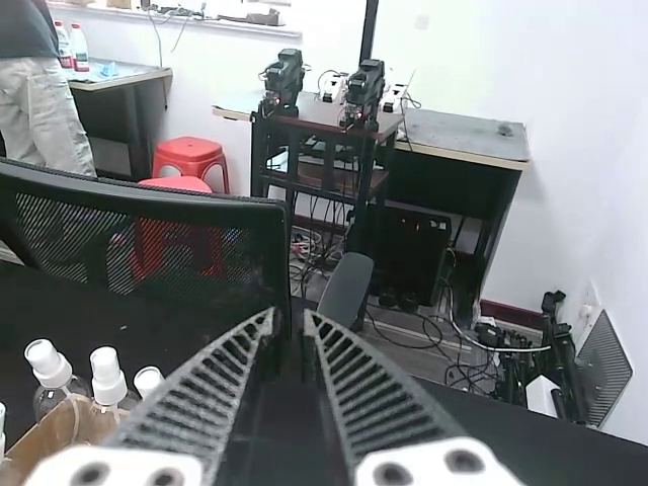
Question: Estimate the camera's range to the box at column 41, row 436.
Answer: Approximately 12.7 inches

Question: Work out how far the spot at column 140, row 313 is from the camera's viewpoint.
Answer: Approximately 22.1 inches

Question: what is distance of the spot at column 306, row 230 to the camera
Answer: Approximately 75.8 inches

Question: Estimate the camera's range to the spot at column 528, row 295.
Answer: Approximately 64.5 inches

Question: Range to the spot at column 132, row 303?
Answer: Approximately 22.7 inches

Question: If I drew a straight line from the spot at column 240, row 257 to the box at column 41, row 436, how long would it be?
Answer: Approximately 9.2 inches

